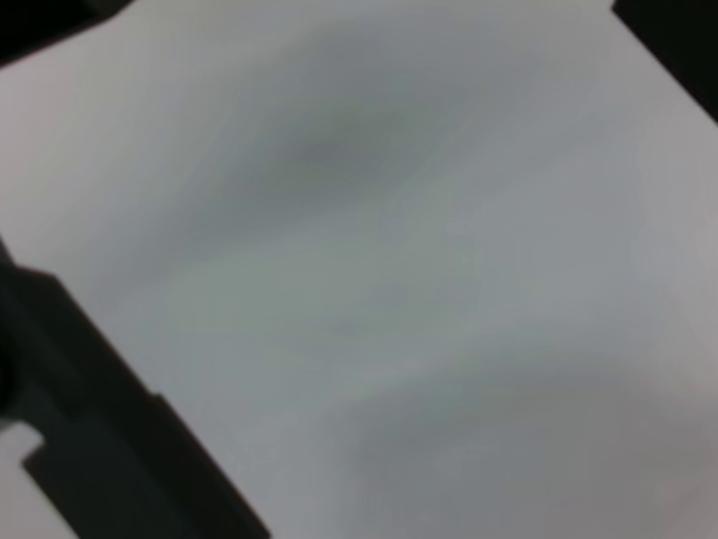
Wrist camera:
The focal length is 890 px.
Estimate how far from the lens the surface at 698,266 is.
(A) 4.8 cm (B) 19.8 cm (C) 40.3 cm (D) 9.7 cm
Answer:
B
Say how far the surface at 698,266 is from the surface at 530,511.
(A) 6.6 cm (B) 29.0 cm (C) 13.8 cm (D) 60.9 cm
Answer:
A
Say the depth of the surface at 717,416.
(A) 11.0 cm (B) 19.3 cm
Answer:
B
Could you check if the surface at 210,342 is closer to the camera than 12 cm?
(A) Yes (B) No
Answer:
B
